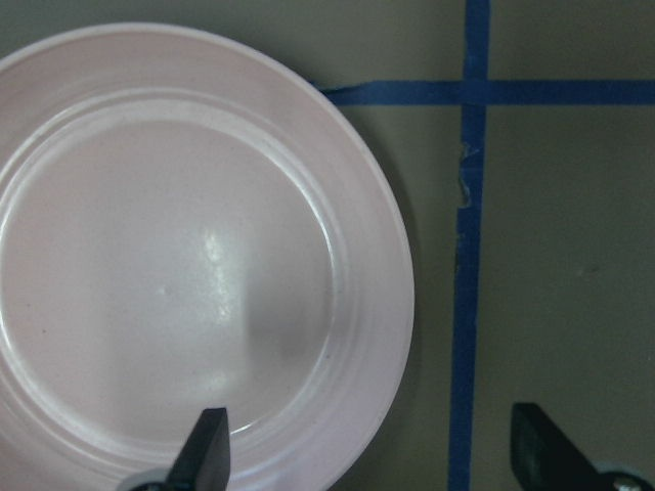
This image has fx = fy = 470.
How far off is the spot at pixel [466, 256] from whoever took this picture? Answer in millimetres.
198 mm
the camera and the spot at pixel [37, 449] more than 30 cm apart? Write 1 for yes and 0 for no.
0
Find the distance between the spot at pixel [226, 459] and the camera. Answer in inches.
5.7 in
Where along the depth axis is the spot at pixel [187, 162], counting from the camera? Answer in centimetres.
19.5 cm
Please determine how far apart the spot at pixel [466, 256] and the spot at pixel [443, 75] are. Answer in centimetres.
7.4 cm
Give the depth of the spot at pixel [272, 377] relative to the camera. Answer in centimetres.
20.6 cm
